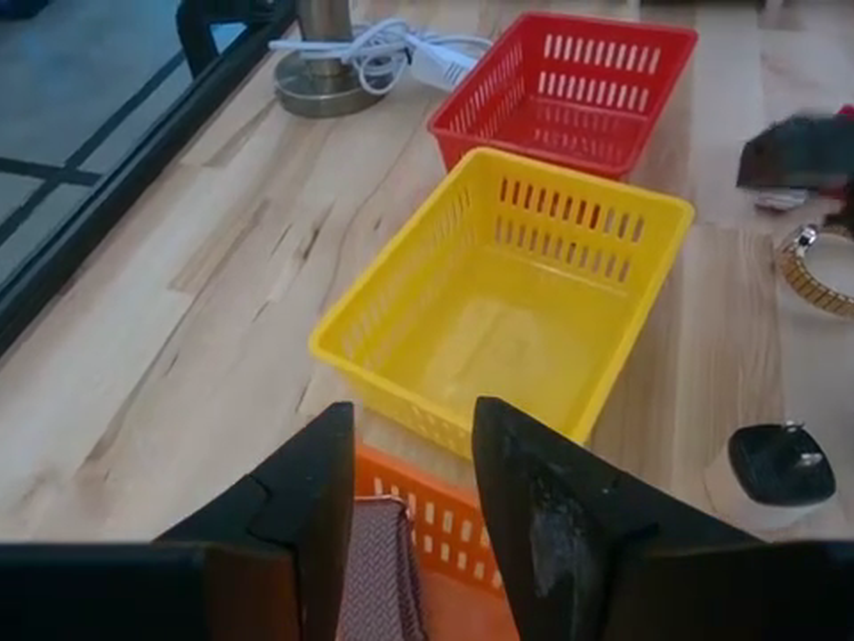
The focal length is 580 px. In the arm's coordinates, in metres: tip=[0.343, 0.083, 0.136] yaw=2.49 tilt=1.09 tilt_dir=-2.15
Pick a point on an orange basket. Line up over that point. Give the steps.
Orange basket: pixel (463, 597)
Going straight down, the gripper lands at: (451, 633)
Gap right in the image ≈ 0.006 m
Gap up in the image ≈ 0.012 m
Image right, in the arm's axes = (cos(yaw), sin(yaw)) = (cos(2.49), sin(2.49)) = (-0.795, 0.606)
Image up, in the arm's axes = (-sin(yaw), cos(yaw)) = (-0.606, -0.795)
Move = gap right × image right + gap up × image up = 0.006 × (-0.795, 0.606) + 0.012 × (-0.606, -0.795) = (-0.012, -0.006) m
Goal = tip + move = (0.343, 0.083) + (-0.012, -0.006) = (0.331, 0.077) m
Distance to move = √((-0.012)² + (-0.006)²) = 0.013 m
Lined up before the move (within 0.02 m)? 0.013 < 0.02, so yes
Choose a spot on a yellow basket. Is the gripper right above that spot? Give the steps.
Yellow basket: pixel (495, 305)
Going straight down, the gripper lands at: (451, 633)
Gap right in the image ≈ 0.038 m
Gap up in the image ≈ 0.156 m
Image right, in the arm's axes = (cos(yaw), sin(yaw)) = (cos(2.49), sin(2.49)) = (-0.795, 0.606)
Image up, in the arm's axes = (-sin(yaw), cos(yaw)) = (-0.606, -0.795)
Move = gap right × image right + gap up × image up = 0.038 × (-0.795, 0.606) + 0.156 × (-0.606, -0.795) = (-0.125, -0.101) m
Goal = tip + move = (0.343, 0.083) + (-0.125, -0.101) = (0.218, -0.018) m
Distance to move = √((-0.125)² + (-0.101)²) = 0.161 m
Lined up (within 0.02 m)? 0.161 ≥ 0.02, so no
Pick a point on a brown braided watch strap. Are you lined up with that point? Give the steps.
Brown braided watch strap: pixel (831, 301)
Going straight down, the gripper lands at: (451, 633)
Gap right in the image ≈ 0.196 m
Gap up in the image ≈ 0.134 m
Image right, in the arm's axes = (cos(yaw), sin(yaw)) = (cos(2.49), sin(2.49)) = (-0.795, 0.606)
Image up, in the arm's axes = (-sin(yaw), cos(yaw)) = (-0.606, -0.795)
Move = gap right × image right + gap up × image up = 0.196 × (-0.795, 0.606) + 0.134 × (-0.606, -0.795) = (-0.237, 0.012) m
Goal = tip + move = (0.343, 0.083) + (-0.237, 0.012) = (0.106, 0.095) m
Distance to move = √((-0.237)² + 0.012²) = 0.237 m
Lined up (within 0.02 m)? 0.237 ≥ 0.02, so no
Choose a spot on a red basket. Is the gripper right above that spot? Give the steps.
Red basket: pixel (559, 100)
Going straight down, the gripper lands at: (451, 633)
Gap right in the image ≈ 0.112 m
Gap up in the image ≈ 0.340 m
Image right, in the arm's axes = (cos(yaw), sin(yaw)) = (cos(2.49), sin(2.49)) = (-0.795, 0.606)
Image up, in the arm's axes = (-sin(yaw), cos(yaw)) = (-0.606, -0.795)
Move = gap right × image right + gap up × image up = 0.112 × (-0.795, 0.606) + 0.340 × (-0.606, -0.795) = (-0.295, -0.202) m
Goal = tip + move = (0.343, 0.083) + (-0.295, -0.202) = (0.048, -0.119) m
Distance to move = √((-0.295)² + (-0.202)²) = 0.358 m
Lined up (within 0.02 m)? 0.358 ≥ 0.02, so no
